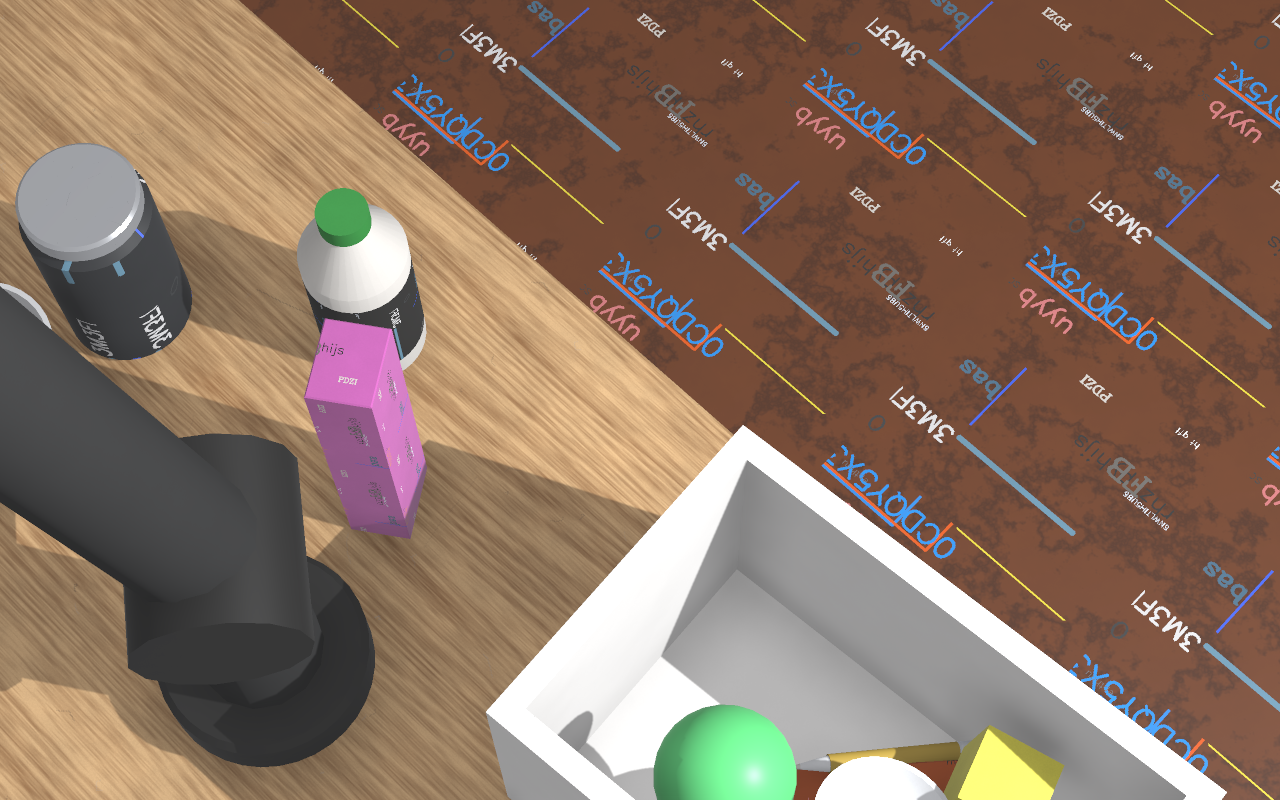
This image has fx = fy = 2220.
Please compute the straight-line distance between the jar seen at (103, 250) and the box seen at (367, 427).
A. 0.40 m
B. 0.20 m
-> B.
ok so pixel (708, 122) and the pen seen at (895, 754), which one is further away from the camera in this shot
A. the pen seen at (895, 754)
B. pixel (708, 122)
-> B.
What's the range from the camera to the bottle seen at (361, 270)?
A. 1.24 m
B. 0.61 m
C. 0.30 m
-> A.
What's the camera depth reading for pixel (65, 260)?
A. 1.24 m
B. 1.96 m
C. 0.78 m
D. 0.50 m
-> A.
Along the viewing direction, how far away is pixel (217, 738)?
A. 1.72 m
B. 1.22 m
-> B.
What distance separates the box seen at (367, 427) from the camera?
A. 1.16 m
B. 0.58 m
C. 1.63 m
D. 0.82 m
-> A.
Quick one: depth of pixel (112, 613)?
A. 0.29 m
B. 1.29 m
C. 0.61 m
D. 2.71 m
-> B.
